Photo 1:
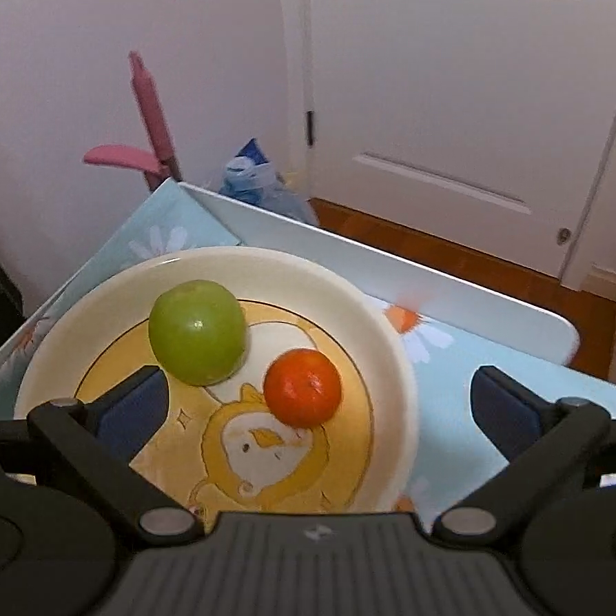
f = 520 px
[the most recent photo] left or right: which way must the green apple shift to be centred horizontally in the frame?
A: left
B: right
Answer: B
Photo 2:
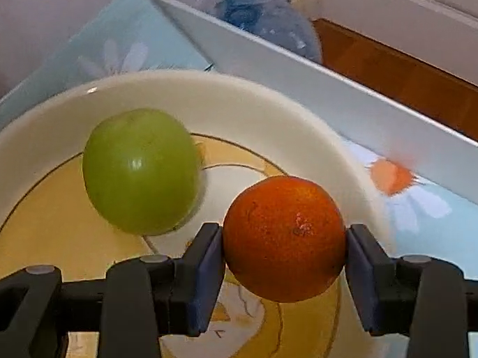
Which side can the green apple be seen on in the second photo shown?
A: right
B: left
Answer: B
